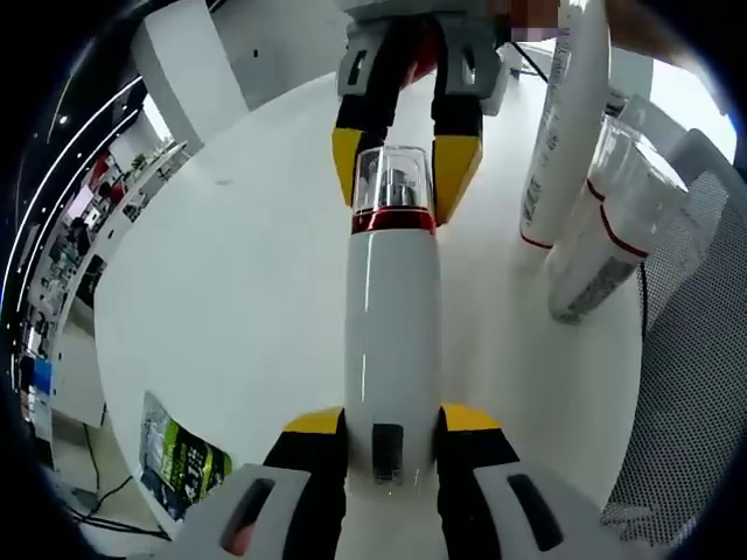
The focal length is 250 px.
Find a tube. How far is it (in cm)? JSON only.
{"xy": [392, 321], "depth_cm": 9.2}
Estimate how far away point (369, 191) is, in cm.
10.8
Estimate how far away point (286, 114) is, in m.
0.50
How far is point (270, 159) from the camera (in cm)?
33.5
